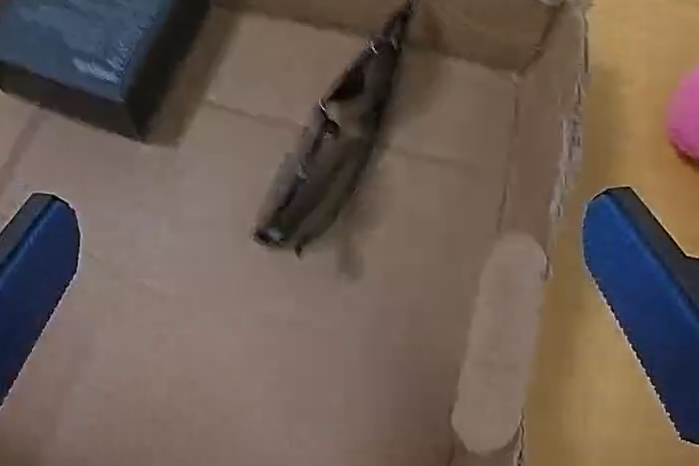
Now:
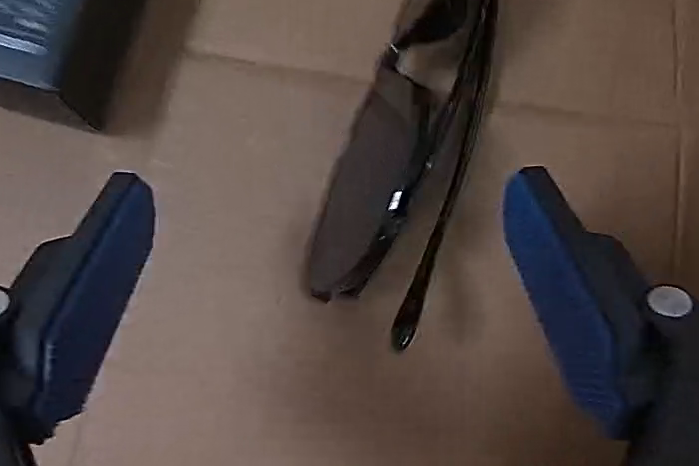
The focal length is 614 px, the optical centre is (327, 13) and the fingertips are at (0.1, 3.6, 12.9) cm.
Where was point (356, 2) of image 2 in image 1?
[310, 82]
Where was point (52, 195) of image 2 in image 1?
[104, 171]
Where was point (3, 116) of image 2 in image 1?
[74, 126]
